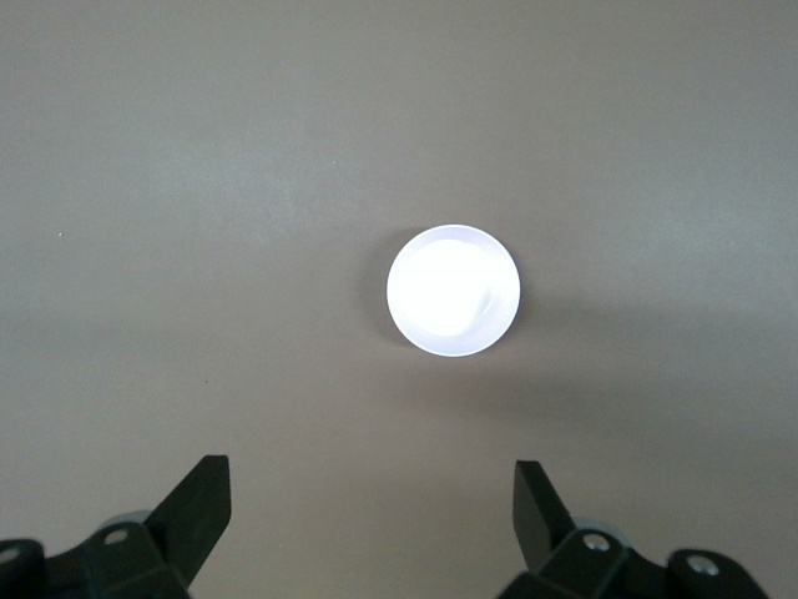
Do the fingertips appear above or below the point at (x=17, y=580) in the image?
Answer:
above
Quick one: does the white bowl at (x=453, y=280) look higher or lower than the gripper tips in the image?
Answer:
higher
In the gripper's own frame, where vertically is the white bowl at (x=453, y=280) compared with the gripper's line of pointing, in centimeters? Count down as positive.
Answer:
-5.9
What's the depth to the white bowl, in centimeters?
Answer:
46.4
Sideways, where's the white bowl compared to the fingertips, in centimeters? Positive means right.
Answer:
5.8
